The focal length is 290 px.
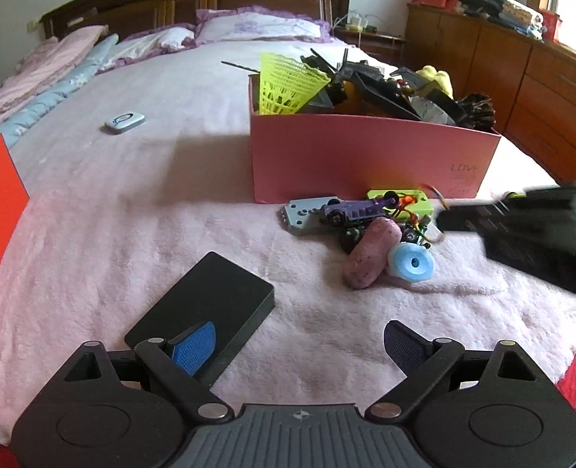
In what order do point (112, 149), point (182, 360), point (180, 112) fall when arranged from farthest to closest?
point (180, 112)
point (112, 149)
point (182, 360)

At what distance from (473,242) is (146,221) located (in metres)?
0.330

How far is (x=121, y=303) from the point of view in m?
0.201

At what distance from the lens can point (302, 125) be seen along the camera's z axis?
238 mm

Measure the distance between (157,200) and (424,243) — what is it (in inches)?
10.55

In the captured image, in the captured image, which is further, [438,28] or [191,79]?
[438,28]

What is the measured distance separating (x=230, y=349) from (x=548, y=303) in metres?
0.300

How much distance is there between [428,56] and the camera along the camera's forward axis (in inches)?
60.21

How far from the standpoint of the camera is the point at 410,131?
250 millimetres

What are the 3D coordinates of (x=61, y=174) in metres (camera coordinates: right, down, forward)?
(-0.351, -0.099, 0.349)

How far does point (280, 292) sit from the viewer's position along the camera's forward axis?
0.706 feet

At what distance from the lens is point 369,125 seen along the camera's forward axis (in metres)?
0.243

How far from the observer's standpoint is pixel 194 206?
28.3 centimetres

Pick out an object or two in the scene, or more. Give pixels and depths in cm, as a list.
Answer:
- pink container (365, 158): 26.7 cm
- black box (212, 299): 18.4 cm
- scattered toys (373, 228): 22.0 cm

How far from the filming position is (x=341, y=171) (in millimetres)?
276

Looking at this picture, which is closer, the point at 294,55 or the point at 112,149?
the point at 112,149

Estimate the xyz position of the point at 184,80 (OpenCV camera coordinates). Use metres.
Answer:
(-0.274, -0.409, 0.669)

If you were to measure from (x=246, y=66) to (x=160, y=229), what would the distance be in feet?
2.338
